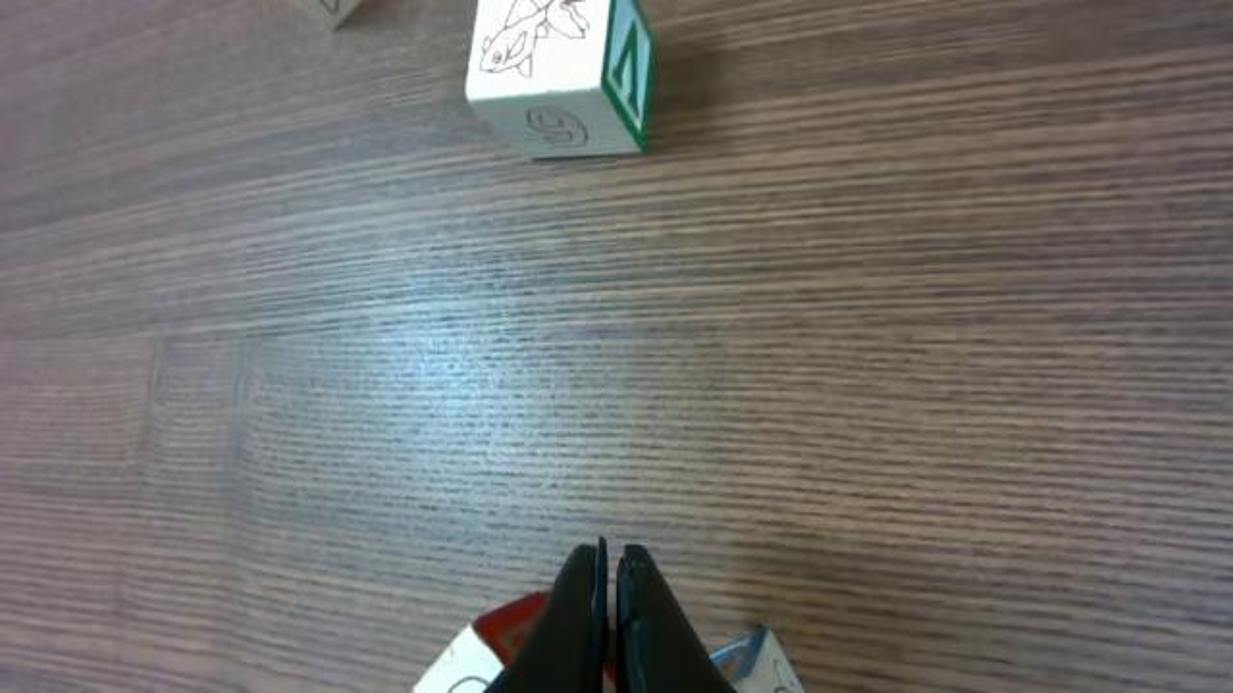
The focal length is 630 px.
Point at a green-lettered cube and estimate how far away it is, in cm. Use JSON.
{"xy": [561, 79], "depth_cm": 12.1}
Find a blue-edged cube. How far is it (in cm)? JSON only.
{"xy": [761, 663], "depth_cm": 10.5}
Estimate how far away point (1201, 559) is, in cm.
10.2
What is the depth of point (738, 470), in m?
0.13
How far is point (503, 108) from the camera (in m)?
0.13
